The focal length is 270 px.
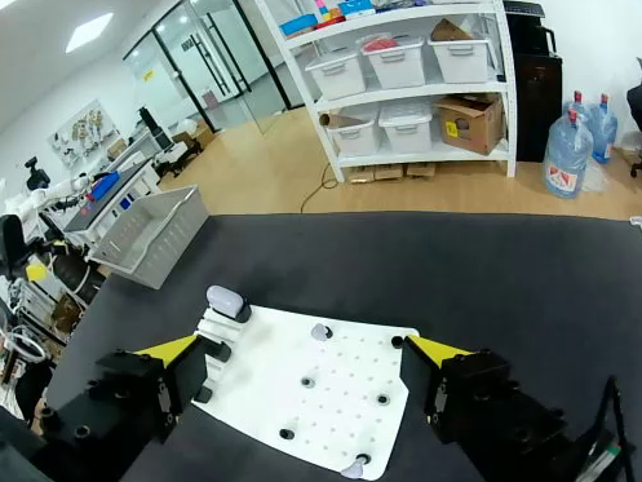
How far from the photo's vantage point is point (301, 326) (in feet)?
1.019

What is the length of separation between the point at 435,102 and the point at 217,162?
264.9 cm

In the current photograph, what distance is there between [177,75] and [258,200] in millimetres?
3373

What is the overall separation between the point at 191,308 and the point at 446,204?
4.571 feet

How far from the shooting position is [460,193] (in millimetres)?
1423

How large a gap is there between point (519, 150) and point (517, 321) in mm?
1694

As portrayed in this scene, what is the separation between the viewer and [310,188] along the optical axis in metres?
1.975

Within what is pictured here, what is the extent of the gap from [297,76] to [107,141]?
4.064 m

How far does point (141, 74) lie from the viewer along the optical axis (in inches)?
138.06

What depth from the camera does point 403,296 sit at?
297mm

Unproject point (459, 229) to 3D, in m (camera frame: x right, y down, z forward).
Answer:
(0.183, -0.016, 0.329)

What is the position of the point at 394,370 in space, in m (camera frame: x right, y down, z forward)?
(0.073, 0.126, 0.239)

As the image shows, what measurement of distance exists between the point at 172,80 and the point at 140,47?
3.392 ft

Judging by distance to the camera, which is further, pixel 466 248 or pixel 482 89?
pixel 482 89

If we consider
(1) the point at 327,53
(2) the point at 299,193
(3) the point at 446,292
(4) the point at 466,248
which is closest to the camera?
(3) the point at 446,292

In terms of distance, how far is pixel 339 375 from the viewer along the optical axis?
0.833 feet

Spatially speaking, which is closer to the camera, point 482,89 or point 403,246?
point 403,246

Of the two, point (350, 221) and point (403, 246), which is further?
point (350, 221)

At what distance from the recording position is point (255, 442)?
228 mm

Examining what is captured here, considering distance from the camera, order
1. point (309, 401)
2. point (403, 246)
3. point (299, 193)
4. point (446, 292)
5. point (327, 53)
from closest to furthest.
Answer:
1. point (309, 401)
2. point (446, 292)
3. point (403, 246)
4. point (327, 53)
5. point (299, 193)

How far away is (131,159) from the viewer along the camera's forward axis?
3.258 metres

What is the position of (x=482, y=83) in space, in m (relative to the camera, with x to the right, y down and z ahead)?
(0.820, -0.795, 1.031)

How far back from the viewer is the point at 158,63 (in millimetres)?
3340
